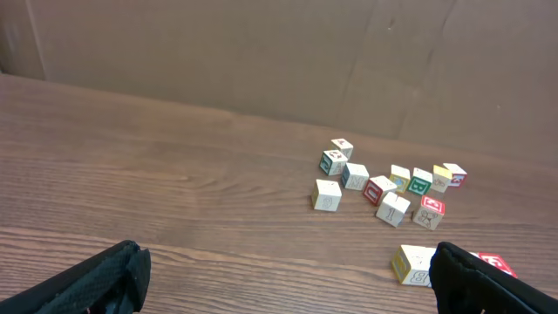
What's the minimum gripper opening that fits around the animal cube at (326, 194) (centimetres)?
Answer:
Approx. 3.6 cm
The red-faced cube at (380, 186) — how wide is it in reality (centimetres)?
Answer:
Approx. 4.2 cm
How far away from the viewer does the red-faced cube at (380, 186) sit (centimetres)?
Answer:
Approx. 39.8 cm
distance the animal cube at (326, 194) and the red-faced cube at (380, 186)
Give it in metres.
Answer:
Approx. 0.090 m
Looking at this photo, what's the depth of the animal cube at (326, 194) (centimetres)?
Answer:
Approx. 36.1 cm
